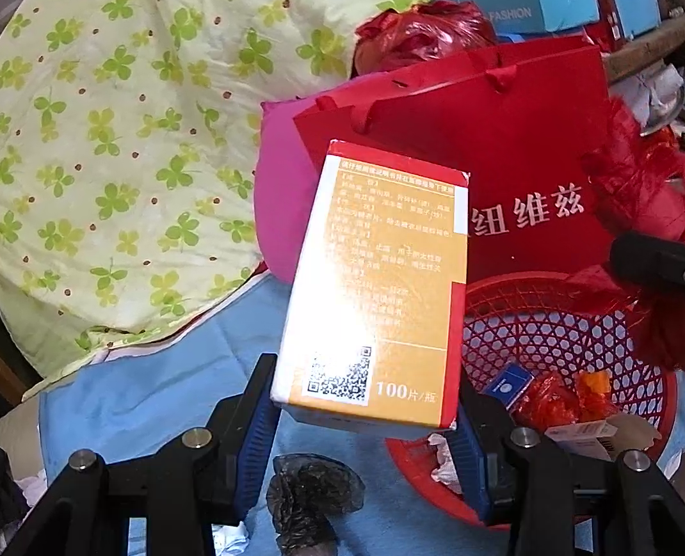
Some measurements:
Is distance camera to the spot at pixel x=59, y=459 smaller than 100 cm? Yes
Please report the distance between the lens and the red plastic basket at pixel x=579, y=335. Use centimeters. The red plastic basket at pixel x=579, y=335 sits about 33.6 cm away.
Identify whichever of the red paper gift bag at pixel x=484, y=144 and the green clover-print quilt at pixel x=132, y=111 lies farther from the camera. I think the green clover-print quilt.
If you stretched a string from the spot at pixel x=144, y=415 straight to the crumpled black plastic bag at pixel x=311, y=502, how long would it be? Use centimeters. It comes to 46.1 cm.
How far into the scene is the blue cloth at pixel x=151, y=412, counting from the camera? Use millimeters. Approximately 646 mm.
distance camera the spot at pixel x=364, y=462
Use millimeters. 403 mm or so.
